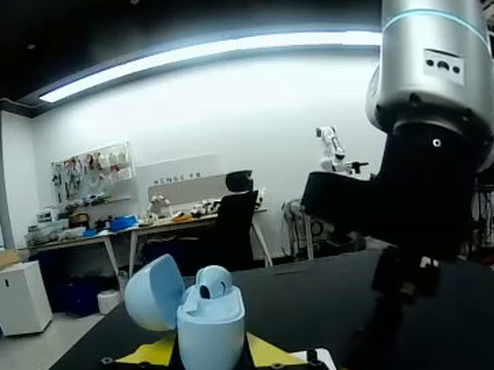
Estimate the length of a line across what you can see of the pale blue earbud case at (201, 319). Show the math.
Actual size: about 4.8 cm
Edges: (151, 262), (238, 362)
Size in the image = sqrt((238 - 151)^2 + (362 - 262)^2) = 133 px
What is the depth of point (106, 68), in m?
2.560
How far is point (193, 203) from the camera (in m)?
3.043
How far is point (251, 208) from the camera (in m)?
2.069
